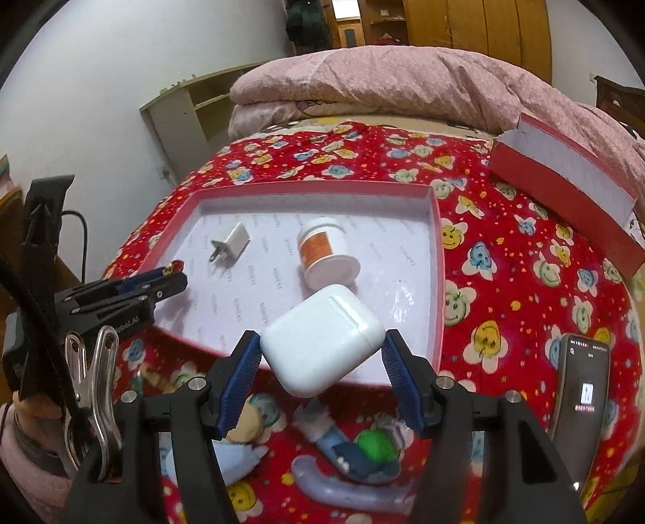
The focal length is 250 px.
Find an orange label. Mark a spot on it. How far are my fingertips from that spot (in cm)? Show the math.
Where the fingertips would meet: at (325, 339), depth ≈ 12.9 cm
Orange label: at (314, 248), depth ≈ 17.2 cm
Ahead = object depth − fingertip depth = 17.2 − 12.9 = 4.3 cm
Right of the fingertips ≈ -0.7 cm
Down from the fingertips ≈ -5.2 cm
Total distance = √(ahead² + right² + down²) = √(4.3² + (-0.7)² + (-5.2)²) = 6.8 cm
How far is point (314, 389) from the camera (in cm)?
9.8
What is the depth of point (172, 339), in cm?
19.6
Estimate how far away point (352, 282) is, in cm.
19.5
